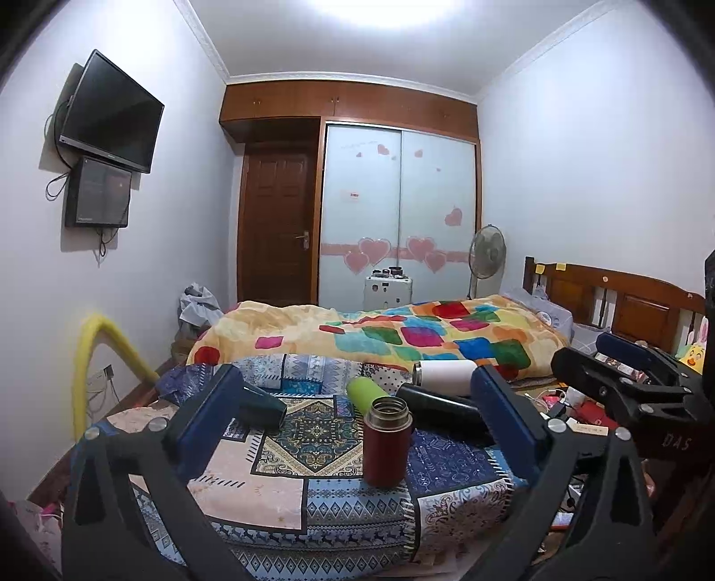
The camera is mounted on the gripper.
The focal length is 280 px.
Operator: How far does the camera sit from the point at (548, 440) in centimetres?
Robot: 6.1
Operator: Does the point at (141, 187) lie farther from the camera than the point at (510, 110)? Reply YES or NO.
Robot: NO
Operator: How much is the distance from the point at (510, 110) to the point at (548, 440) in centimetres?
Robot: 256.7
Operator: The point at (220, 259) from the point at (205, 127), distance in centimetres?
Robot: 133.5
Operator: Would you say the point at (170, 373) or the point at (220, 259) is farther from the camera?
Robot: point at (220, 259)
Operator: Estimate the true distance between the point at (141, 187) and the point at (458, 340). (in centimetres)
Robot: 183.4
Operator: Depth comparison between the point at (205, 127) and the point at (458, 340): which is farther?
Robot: point at (205, 127)
